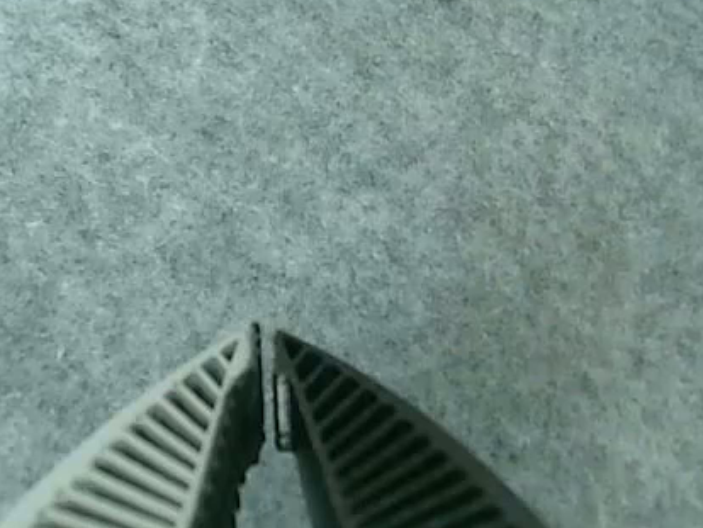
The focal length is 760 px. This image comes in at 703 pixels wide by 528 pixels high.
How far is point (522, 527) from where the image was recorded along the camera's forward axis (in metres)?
0.084

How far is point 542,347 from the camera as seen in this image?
0.625 ft

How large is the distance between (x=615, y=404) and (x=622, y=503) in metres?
0.023

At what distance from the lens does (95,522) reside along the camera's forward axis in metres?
0.086

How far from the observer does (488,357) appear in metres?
0.186

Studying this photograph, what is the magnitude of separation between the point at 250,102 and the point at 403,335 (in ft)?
0.225

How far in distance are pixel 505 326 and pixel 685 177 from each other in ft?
0.251

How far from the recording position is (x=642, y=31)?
23.2 cm

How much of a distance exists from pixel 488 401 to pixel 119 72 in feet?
0.387

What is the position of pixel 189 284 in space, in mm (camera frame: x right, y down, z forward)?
(-36, 5, 172)

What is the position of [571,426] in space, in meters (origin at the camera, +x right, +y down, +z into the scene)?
(0.053, 0.039, 0.186)

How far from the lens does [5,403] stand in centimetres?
15.6

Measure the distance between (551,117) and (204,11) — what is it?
98 millimetres

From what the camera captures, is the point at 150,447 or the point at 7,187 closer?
the point at 150,447

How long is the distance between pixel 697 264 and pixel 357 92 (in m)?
0.104

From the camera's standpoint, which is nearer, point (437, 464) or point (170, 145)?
point (437, 464)

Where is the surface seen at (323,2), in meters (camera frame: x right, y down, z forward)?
(-0.008, -0.070, 0.205)

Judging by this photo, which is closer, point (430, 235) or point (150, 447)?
point (150, 447)

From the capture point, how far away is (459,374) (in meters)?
0.183

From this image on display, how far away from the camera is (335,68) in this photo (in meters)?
0.199

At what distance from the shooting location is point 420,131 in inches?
7.88
